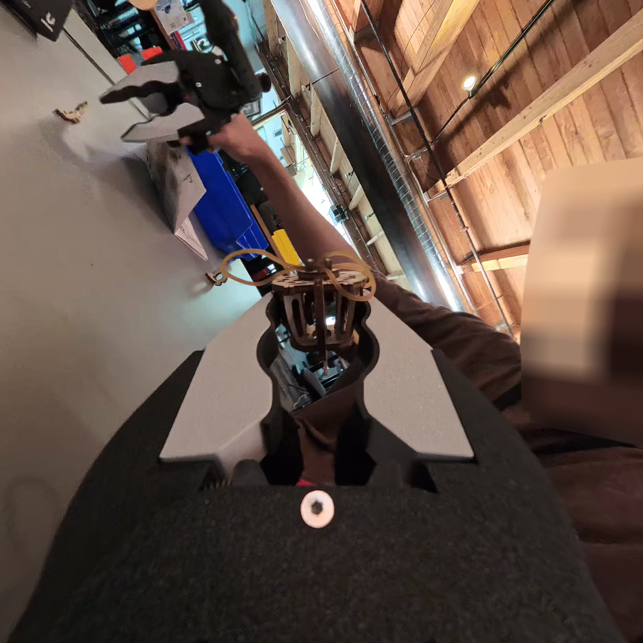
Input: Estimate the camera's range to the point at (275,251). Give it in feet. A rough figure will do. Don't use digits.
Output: Six feet.
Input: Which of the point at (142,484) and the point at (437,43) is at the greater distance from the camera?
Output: The point at (437,43).
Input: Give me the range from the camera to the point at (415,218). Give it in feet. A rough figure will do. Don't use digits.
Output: Thirteen feet.
